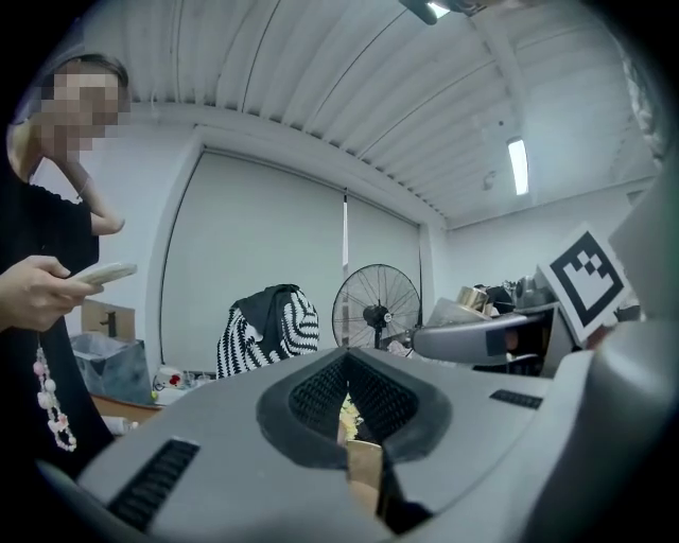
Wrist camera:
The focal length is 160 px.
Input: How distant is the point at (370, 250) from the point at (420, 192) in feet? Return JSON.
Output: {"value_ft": 4.6}
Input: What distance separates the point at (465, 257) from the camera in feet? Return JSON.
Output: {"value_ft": 8.9}
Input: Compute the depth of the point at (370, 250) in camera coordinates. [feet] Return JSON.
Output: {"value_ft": 6.7}
